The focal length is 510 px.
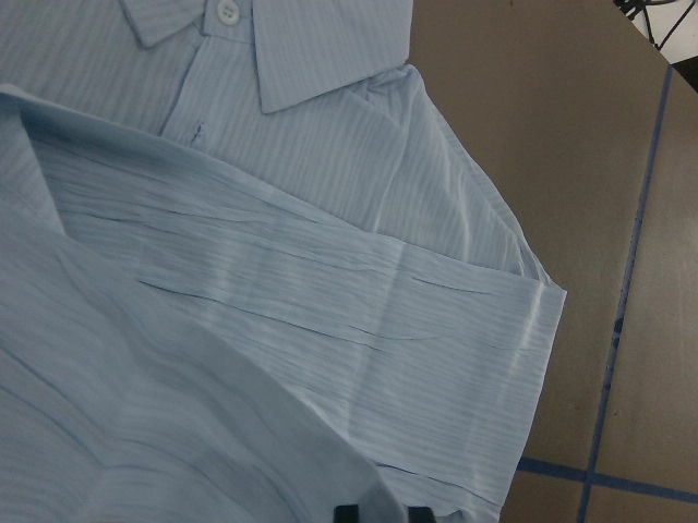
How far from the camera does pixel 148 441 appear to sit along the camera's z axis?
0.689 feet

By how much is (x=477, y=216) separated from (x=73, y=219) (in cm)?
24.8

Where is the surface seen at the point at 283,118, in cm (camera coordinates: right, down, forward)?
(-3.6, -8.0, 27.6)

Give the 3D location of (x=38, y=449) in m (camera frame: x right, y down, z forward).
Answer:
(-0.120, 0.072, 0.195)

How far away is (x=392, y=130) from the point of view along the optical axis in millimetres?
308

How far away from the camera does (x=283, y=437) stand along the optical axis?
204 millimetres

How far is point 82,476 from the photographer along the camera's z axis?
0.665 feet

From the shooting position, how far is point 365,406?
294 mm

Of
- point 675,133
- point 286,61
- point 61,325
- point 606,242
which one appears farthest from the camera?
point 675,133

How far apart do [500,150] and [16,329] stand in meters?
0.314

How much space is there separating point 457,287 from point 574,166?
0.165 metres

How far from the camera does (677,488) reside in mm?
497

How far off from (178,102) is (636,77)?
425mm

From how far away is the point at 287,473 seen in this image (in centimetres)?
20.4

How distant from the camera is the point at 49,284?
198 mm

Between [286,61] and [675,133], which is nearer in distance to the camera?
[286,61]

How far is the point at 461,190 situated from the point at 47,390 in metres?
0.264

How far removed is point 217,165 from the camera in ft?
0.816

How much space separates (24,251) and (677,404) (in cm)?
56.1

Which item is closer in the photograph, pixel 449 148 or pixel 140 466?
pixel 140 466

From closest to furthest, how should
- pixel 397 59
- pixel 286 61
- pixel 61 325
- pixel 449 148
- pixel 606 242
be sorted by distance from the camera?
1. pixel 61 325
2. pixel 286 61
3. pixel 397 59
4. pixel 449 148
5. pixel 606 242

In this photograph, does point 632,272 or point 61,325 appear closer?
point 61,325

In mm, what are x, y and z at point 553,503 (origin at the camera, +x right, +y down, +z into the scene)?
(159, 187, 395)
